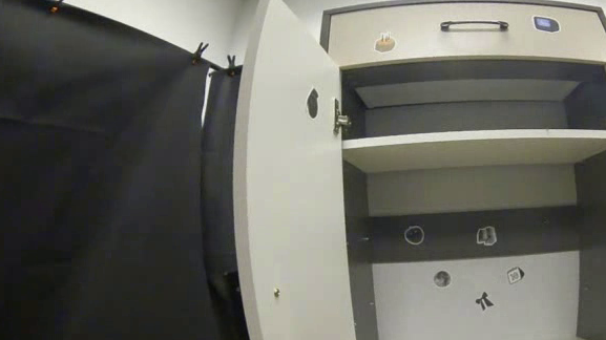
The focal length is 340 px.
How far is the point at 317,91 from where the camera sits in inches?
16.58

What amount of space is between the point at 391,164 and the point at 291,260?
321 millimetres

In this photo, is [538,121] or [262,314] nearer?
[262,314]

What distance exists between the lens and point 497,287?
0.556 meters

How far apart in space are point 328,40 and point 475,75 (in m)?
0.246

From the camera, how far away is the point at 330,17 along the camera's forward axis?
0.538 metres

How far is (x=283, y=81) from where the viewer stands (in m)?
0.338

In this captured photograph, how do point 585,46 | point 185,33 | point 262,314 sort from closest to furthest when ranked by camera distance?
point 262,314, point 585,46, point 185,33

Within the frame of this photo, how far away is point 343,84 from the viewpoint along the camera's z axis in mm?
529

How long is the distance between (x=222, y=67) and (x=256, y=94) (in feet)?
3.550

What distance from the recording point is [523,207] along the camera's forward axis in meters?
0.569

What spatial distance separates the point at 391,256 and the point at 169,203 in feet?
2.347

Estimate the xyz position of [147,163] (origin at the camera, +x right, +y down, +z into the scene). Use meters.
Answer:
(-0.485, -0.045, 0.961)

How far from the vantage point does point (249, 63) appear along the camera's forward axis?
0.293 metres

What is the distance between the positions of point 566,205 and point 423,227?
31.7 centimetres

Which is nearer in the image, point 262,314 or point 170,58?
point 262,314

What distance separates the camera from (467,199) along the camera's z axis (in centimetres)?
61.2

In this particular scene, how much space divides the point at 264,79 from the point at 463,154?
1.137 feet

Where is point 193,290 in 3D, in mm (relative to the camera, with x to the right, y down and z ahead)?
(-381, 406, 997)

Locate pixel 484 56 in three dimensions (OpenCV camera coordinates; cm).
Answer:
(24.1, -20.1, 41.3)

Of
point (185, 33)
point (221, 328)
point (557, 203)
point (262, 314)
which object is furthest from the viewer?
point (185, 33)

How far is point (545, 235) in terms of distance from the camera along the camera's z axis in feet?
1.766

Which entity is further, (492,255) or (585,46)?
(492,255)
